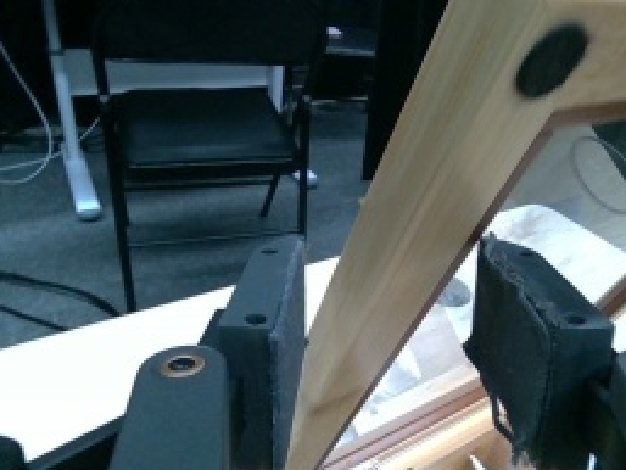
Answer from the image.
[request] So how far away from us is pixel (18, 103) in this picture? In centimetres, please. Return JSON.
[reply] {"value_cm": 195.0}
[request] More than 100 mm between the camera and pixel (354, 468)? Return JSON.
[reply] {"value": true}
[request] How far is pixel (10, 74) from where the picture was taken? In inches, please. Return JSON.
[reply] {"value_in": 74.1}
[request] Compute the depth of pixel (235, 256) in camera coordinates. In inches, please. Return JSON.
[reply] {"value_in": 62.0}
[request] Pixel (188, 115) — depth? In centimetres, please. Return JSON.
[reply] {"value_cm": 130.1}
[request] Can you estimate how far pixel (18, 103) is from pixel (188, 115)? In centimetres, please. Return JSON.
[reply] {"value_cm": 100.1}
